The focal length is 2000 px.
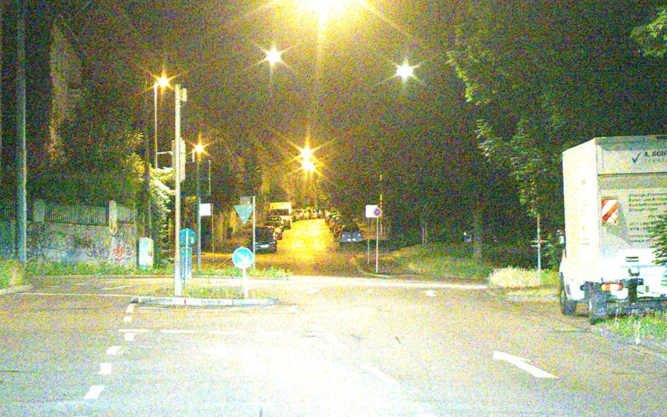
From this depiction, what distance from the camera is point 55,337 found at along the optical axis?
26.8 meters

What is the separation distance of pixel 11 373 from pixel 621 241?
44.6 feet

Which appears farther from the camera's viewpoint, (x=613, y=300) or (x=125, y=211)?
(x=125, y=211)

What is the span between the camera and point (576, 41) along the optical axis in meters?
42.1

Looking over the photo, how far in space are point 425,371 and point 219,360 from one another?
2585 millimetres

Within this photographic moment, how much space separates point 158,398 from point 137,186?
5740 centimetres

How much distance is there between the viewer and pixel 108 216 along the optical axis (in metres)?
72.3

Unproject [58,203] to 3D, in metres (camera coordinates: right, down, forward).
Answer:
(-9.65, -0.16, 69.95)

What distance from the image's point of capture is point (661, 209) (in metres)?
31.5

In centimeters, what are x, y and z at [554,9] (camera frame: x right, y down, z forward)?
(476, -426, 4310)

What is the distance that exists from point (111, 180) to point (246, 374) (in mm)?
52950

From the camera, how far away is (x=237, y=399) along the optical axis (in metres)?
18.0

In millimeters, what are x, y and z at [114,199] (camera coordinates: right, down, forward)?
(-8006, -330, 72993)

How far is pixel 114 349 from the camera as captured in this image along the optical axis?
80.0 ft

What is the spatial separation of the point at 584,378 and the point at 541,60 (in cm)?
2293

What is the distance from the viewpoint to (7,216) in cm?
6805

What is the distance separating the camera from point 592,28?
139 feet

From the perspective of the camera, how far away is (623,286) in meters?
31.3

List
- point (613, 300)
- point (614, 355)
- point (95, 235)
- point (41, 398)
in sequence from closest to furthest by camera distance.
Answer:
point (41, 398)
point (614, 355)
point (613, 300)
point (95, 235)

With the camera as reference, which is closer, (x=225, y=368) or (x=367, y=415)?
(x=367, y=415)

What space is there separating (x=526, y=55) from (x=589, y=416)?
2704cm

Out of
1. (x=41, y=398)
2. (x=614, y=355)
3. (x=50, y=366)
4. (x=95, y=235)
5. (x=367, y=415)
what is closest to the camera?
(x=367, y=415)

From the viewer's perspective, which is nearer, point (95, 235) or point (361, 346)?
point (361, 346)
